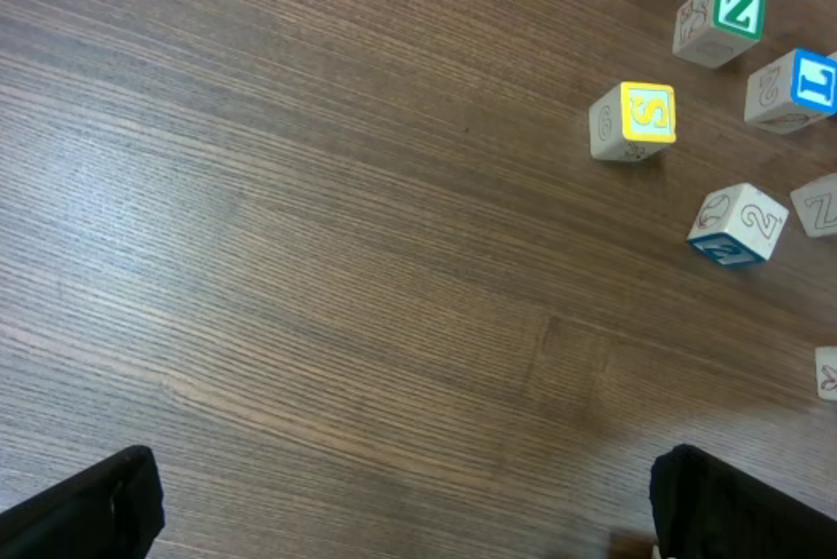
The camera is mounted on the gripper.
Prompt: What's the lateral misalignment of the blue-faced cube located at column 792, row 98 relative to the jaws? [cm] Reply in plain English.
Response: Estimate: 19.9 cm to the right.

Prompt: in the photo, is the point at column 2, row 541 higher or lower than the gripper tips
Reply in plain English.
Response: The point at column 2, row 541 is lower in the photo.

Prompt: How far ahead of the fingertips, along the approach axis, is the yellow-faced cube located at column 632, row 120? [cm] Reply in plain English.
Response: The yellow-faced cube located at column 632, row 120: 19.2 cm.

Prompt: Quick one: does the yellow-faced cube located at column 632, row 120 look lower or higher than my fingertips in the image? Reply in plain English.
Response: The yellow-faced cube located at column 632, row 120 is higher in the image.

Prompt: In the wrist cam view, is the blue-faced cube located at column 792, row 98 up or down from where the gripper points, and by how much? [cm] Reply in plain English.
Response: Roughly 4.3 cm up.

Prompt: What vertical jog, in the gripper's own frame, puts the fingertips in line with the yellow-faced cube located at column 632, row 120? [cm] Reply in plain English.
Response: Move 3.5 cm up.

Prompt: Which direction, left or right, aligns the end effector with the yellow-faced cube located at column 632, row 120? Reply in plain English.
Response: Going by the photo, right.

